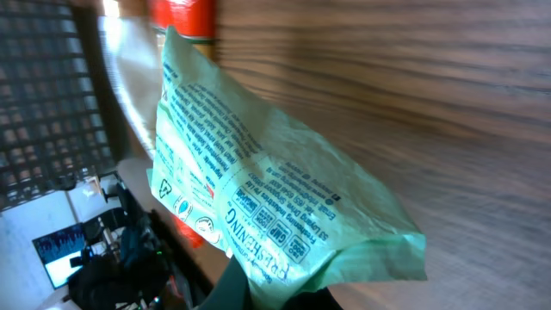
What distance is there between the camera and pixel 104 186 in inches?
144.13

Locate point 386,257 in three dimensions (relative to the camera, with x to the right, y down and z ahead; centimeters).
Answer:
(2.9, 2.7, 7.1)

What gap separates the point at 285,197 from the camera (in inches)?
2.90

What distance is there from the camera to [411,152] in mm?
127

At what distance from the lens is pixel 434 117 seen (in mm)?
116

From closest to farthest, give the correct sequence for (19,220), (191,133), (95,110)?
1. (191,133)
2. (95,110)
3. (19,220)

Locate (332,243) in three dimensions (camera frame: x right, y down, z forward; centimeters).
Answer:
(1.4, 2.1, 6.6)

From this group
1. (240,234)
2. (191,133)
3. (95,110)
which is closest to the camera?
(240,234)

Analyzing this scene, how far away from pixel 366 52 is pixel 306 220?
0.097m

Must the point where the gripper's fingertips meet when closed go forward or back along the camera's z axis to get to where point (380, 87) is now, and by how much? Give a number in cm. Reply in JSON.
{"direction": "forward", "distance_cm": 3.6}

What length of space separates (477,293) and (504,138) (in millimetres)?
70

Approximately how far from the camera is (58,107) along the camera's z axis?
0.525 meters

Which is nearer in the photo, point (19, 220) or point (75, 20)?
point (75, 20)

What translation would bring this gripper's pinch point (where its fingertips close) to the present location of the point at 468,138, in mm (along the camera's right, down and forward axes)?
(77, -41, 13)

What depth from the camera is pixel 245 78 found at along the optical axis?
0.212 meters

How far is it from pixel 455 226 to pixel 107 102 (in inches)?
25.44

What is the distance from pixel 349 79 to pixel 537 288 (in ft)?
0.370

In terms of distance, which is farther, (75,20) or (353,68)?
(75,20)

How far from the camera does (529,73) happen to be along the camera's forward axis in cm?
9.0

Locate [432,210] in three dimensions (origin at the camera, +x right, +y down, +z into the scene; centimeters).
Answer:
(7.3, 2.6, 12.7)

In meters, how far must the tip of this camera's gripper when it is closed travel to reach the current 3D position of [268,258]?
0.029

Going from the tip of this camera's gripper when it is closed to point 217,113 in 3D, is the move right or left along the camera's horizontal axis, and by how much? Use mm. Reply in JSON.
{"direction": "left", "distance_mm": 19}

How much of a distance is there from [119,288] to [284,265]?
0.485 metres

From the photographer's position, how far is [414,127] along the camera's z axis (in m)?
0.123

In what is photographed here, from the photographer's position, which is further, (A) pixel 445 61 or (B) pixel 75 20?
(B) pixel 75 20

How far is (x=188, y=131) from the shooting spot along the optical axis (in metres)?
0.094

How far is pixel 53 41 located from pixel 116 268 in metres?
0.418
